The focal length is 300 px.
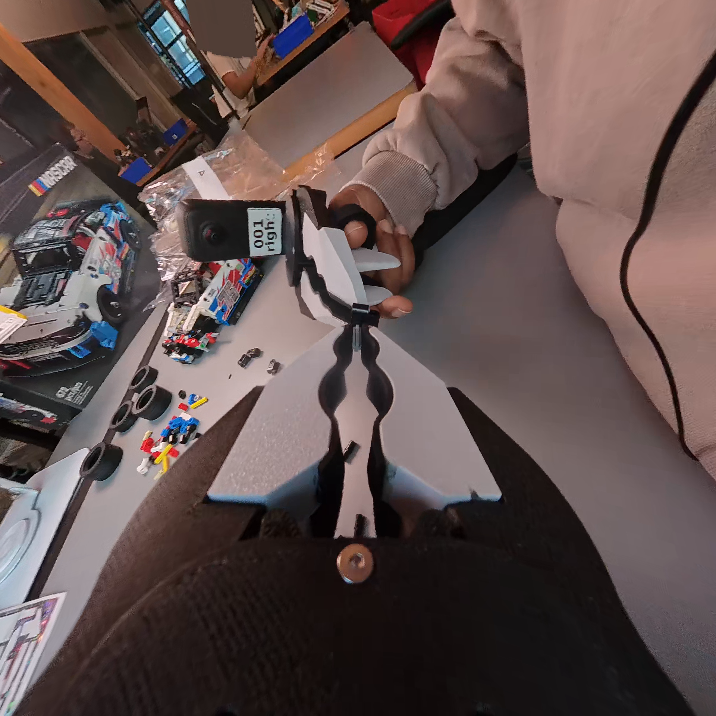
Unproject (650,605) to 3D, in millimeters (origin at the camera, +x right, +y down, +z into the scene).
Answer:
(117, 99, 120)

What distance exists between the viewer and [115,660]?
0.132ft

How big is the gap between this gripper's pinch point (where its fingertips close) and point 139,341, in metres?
0.595

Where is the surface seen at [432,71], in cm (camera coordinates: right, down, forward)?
(6.6, -25.5, 26.8)

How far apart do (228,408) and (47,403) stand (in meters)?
0.401

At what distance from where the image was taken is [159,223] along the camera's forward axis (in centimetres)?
52.1

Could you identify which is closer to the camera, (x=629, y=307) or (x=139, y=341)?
(x=629, y=307)

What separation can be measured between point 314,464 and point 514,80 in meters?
0.335

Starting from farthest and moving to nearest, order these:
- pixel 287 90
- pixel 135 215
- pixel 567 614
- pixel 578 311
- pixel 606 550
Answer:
pixel 287 90 > pixel 135 215 > pixel 578 311 > pixel 606 550 > pixel 567 614

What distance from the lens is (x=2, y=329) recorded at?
400 mm

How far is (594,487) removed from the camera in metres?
0.148

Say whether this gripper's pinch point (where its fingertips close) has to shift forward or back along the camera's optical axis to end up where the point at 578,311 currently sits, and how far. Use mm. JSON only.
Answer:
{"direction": "forward", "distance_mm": 46}

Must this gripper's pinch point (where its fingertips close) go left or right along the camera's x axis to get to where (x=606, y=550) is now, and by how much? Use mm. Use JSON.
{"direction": "right", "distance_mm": 111}

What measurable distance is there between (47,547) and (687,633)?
54.2 cm

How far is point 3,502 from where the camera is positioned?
7.324ft

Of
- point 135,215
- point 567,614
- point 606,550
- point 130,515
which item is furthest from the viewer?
point 135,215

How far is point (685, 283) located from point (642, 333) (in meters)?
0.035

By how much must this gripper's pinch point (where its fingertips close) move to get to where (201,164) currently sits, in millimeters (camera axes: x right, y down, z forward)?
(-291, -346, 407)

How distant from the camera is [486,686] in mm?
38

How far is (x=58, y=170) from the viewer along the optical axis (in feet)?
1.667

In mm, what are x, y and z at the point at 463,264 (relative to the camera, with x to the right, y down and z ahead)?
(95, -85, 272)

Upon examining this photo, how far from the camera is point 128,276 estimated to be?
23.24 inches

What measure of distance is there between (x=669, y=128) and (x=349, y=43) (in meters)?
1.411

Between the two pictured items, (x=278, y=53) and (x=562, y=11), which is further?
(x=278, y=53)

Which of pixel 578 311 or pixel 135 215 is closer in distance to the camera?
pixel 578 311

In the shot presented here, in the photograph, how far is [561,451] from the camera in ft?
0.533

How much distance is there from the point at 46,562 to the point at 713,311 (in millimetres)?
577
